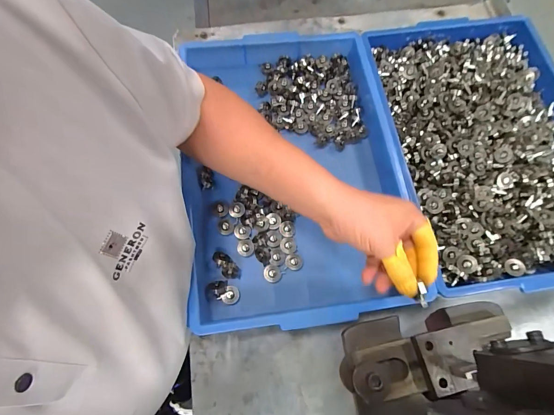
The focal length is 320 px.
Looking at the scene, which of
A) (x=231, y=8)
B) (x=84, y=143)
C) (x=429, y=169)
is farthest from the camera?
(x=231, y=8)

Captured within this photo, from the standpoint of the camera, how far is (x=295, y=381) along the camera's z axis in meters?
0.376

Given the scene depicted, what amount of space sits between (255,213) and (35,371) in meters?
0.279

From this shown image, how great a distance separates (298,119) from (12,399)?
1.433ft

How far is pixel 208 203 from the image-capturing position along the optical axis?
1.461 feet

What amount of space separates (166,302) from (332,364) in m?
0.218

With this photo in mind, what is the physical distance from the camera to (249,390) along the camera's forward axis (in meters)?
0.372

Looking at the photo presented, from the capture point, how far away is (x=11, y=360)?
0.182 meters

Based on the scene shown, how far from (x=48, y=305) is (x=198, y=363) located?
23.1 cm

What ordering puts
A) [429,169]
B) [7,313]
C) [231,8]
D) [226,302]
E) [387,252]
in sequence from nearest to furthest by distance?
[7,313]
[387,252]
[226,302]
[429,169]
[231,8]

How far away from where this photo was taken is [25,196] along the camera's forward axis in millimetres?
175

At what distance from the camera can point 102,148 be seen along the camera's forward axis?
21.0 centimetres

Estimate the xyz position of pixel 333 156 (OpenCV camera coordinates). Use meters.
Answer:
(0.087, -0.078, 0.483)

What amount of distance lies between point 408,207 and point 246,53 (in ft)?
1.206

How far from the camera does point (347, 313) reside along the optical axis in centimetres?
36.1

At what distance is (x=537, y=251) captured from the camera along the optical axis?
0.403 meters

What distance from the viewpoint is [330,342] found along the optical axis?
0.394 metres

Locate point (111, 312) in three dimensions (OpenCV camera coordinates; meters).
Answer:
(-0.123, 0.079, 0.236)

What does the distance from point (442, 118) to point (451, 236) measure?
180 mm

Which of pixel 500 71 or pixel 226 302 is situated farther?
pixel 500 71

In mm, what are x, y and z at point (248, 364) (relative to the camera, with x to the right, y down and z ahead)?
(-34, 189, 383)

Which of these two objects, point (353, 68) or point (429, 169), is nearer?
point (429, 169)

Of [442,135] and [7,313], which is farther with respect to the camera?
[442,135]
